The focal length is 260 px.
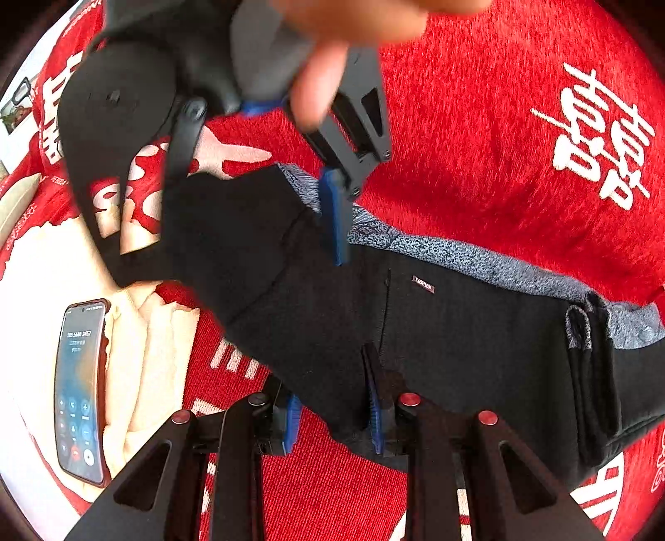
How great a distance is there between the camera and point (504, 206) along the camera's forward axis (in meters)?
0.217

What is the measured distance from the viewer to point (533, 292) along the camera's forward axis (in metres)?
0.179

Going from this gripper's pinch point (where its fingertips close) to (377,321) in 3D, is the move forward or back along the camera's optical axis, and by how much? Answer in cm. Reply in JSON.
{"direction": "forward", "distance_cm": 3.1}

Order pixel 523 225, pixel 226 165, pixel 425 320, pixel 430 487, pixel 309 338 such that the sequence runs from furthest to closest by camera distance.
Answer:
pixel 226 165 > pixel 523 225 > pixel 425 320 > pixel 309 338 > pixel 430 487

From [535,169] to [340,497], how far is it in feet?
1.022

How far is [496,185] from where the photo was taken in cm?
20.3

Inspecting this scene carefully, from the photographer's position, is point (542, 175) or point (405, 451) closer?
point (405, 451)

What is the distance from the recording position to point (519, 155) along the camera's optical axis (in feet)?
0.561

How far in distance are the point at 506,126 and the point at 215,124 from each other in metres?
0.316

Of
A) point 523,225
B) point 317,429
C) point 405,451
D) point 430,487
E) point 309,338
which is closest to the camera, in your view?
point 430,487

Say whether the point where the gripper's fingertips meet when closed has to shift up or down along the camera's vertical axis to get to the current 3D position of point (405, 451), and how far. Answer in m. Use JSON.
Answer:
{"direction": "down", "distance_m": 0.018}

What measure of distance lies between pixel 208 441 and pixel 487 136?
282 mm

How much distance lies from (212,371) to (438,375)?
0.150 meters

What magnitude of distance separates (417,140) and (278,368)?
218 mm

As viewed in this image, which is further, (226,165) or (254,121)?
(226,165)

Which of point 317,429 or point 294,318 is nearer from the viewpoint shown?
point 294,318

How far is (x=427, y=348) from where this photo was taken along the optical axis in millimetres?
157

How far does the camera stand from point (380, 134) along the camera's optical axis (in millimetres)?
100

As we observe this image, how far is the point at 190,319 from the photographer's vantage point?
169mm

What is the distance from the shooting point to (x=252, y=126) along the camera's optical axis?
0.237 meters

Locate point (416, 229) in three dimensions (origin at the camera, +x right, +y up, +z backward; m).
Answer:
(0.086, 0.057, -0.255)

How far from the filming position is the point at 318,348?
0.113 metres

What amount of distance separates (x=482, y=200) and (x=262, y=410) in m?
0.263

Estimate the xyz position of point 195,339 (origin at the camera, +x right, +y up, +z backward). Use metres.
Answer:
(-0.099, -0.040, -0.162)

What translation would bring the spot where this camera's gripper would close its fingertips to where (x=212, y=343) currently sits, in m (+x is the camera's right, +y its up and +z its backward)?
(-0.086, -0.007, -0.032)

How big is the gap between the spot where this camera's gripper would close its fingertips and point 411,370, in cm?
5.5

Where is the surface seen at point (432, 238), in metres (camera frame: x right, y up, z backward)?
(0.075, 0.035, -0.186)
